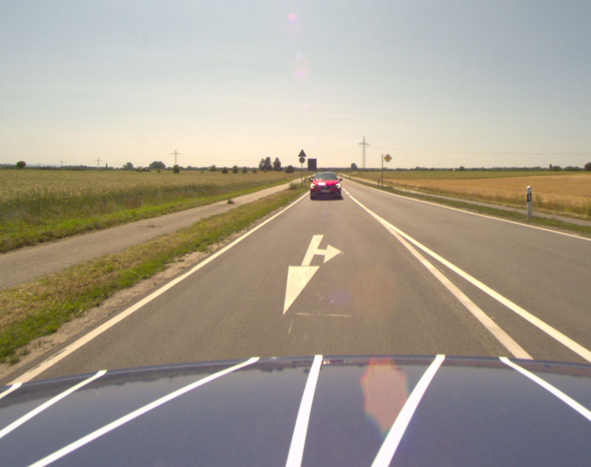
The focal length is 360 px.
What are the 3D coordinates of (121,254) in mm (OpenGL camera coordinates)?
(-3958, -418, -8787)

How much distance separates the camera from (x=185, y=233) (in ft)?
36.6

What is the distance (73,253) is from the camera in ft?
29.6

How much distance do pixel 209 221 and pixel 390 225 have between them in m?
6.51

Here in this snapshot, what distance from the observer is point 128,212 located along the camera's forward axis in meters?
16.6

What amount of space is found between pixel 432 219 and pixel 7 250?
37.7 feet

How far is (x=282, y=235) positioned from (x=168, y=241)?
2956 millimetres

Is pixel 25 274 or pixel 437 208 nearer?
pixel 25 274

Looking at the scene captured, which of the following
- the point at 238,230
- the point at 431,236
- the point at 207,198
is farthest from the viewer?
the point at 207,198

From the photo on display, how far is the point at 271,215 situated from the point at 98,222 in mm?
6004

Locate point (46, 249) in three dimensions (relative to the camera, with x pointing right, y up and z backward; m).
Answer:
(-6.17, -0.32, -9.65)

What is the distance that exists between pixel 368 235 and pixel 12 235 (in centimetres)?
925

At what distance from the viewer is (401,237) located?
29.2ft

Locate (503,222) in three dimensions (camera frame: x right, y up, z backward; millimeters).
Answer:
(6405, 344, -10737)

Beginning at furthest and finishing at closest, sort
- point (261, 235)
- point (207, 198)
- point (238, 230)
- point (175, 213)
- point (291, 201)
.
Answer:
1. point (207, 198)
2. point (291, 201)
3. point (175, 213)
4. point (238, 230)
5. point (261, 235)

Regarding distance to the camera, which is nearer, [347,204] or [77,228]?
[77,228]

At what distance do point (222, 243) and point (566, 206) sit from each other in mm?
18602

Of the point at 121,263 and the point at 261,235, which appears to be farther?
the point at 261,235

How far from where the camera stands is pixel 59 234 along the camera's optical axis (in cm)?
1039

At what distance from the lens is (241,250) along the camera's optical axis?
26.8 ft

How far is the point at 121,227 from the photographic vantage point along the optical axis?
505 inches

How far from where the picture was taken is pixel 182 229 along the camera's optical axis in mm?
12261

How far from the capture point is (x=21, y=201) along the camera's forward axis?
11818 mm
